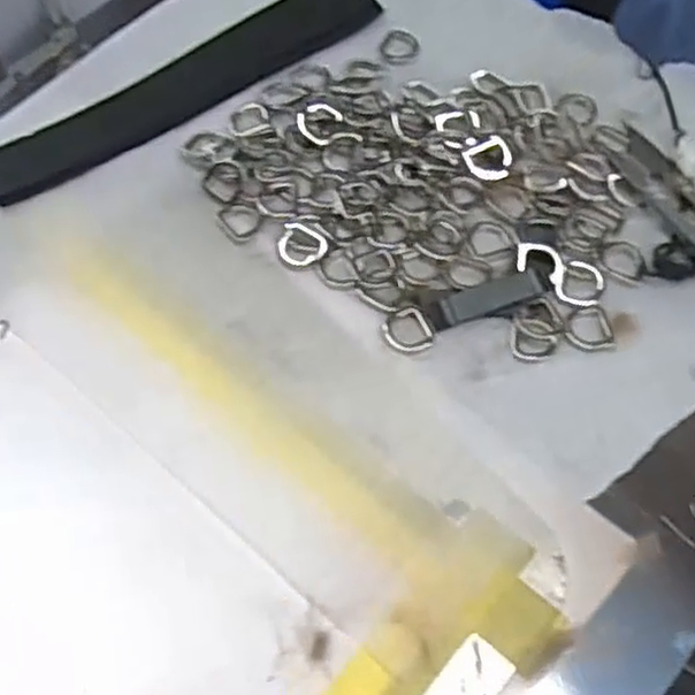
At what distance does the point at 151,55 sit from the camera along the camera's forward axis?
0.38 metres

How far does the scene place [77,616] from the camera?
26.8 cm

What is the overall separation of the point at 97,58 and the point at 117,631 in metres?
0.26

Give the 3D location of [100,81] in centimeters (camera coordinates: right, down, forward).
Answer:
(-11.4, -12.3, 37.6)

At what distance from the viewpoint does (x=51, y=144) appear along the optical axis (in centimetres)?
36.1

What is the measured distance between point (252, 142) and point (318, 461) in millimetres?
153

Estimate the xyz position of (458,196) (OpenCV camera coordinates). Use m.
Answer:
(0.047, -0.064, 0.353)

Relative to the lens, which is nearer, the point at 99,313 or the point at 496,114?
the point at 99,313

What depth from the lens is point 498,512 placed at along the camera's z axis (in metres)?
0.29

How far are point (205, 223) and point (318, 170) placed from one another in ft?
0.18

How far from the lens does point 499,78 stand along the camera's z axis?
0.38 metres

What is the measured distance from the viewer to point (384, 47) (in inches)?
15.59

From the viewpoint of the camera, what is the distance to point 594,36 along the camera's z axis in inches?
15.76

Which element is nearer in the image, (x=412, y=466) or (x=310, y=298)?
(x=412, y=466)

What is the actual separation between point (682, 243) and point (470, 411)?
11.5cm

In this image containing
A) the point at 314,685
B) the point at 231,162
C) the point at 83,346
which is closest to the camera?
the point at 314,685

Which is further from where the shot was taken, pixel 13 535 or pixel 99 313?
pixel 99 313

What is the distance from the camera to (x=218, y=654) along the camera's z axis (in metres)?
0.27

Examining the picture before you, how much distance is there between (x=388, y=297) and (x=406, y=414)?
2.04 inches

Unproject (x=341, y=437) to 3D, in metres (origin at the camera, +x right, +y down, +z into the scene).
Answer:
(-0.002, 0.033, 0.300)

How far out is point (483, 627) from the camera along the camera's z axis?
0.27m

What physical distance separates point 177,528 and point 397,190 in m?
0.17

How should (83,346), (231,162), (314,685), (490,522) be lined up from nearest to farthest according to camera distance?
(314,685) → (490,522) → (83,346) → (231,162)
